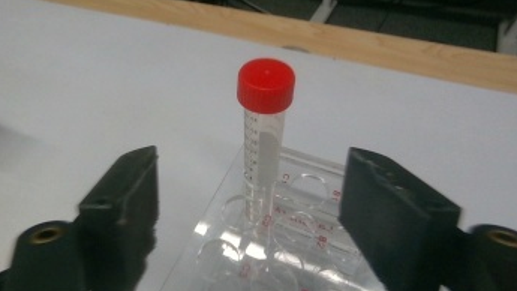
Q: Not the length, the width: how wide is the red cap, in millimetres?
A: about 19 millimeters
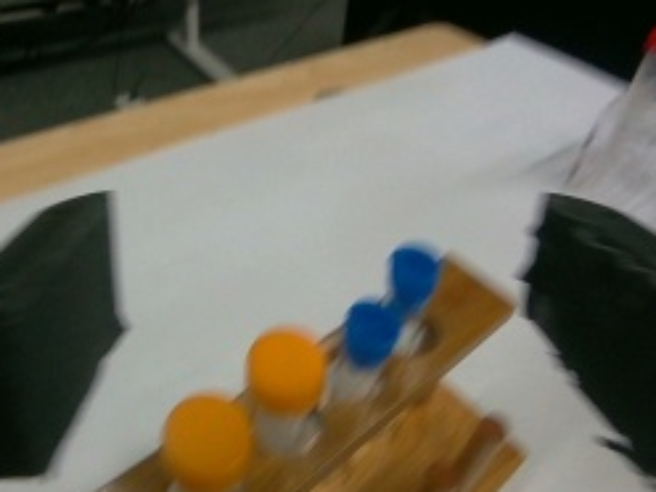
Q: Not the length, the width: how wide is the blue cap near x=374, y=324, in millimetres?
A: about 15 millimeters
